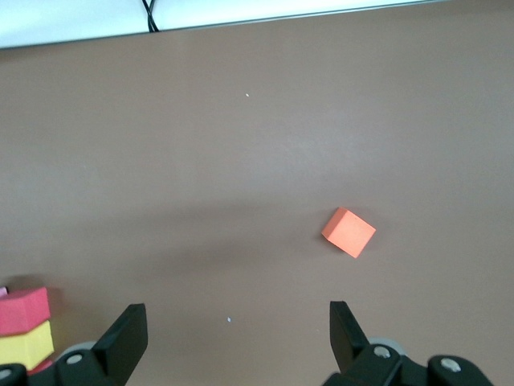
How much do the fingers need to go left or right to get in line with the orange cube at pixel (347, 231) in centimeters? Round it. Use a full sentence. The off-center distance of the orange cube at pixel (347, 231) from the gripper centerline is 16 cm right.
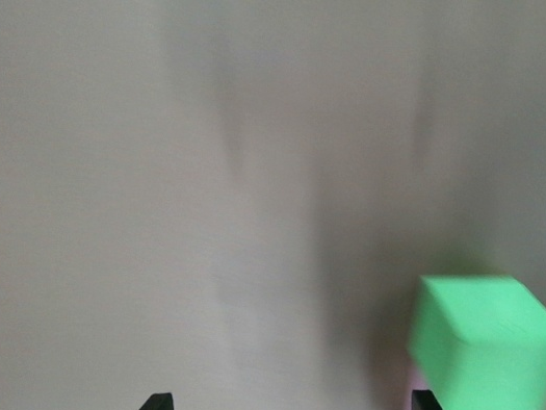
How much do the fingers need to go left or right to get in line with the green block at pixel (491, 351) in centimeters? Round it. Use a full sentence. The off-center distance of the green block at pixel (491, 351) from the gripper centerline is 9 cm right.
